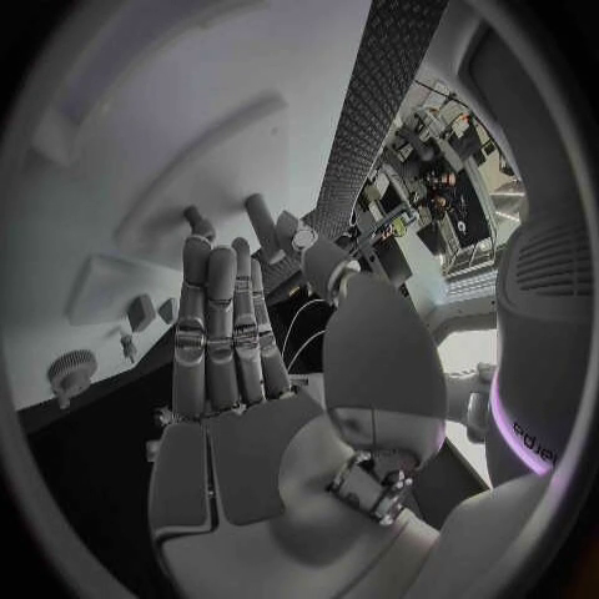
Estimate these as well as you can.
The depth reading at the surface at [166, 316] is 13.3 centimeters.
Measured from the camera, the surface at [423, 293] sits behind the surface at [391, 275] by 147.6 centimeters.
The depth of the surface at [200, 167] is 6.7 centimeters.
